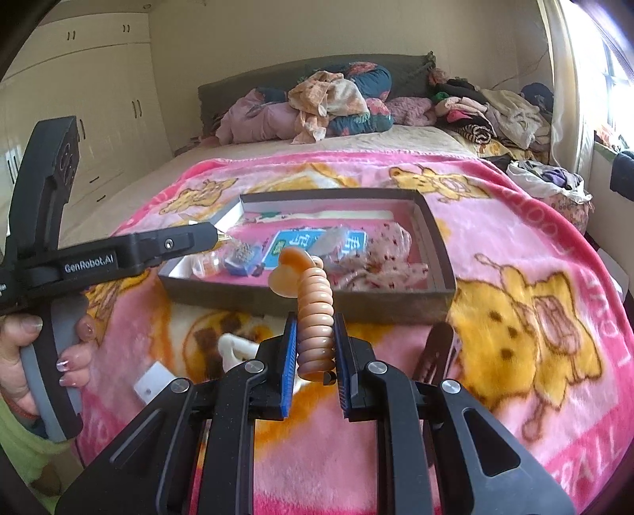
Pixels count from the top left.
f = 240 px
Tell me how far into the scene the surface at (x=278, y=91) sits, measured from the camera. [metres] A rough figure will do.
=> ~1.59 metres.
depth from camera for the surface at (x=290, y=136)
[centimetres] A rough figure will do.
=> ~116 centimetres.
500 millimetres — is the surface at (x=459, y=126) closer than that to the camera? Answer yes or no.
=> No.
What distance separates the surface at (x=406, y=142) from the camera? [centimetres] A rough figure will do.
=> ~86 centimetres.
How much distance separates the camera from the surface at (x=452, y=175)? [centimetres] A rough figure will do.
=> ~49 centimetres.
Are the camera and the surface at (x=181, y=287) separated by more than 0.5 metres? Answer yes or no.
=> No.
